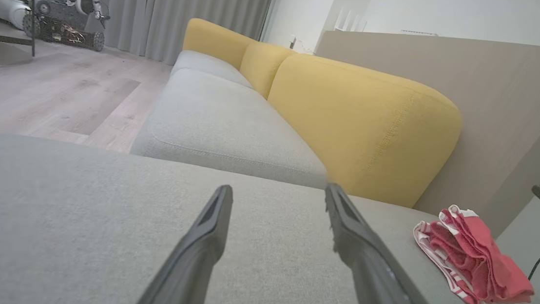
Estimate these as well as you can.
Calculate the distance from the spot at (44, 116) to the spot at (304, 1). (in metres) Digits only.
2.135

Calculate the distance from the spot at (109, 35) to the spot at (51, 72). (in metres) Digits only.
1.823

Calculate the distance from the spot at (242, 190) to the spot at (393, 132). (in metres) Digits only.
0.483

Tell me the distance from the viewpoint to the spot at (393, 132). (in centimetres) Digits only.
66.1

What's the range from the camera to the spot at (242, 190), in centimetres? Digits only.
40.2

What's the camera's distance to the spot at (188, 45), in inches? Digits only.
105.1

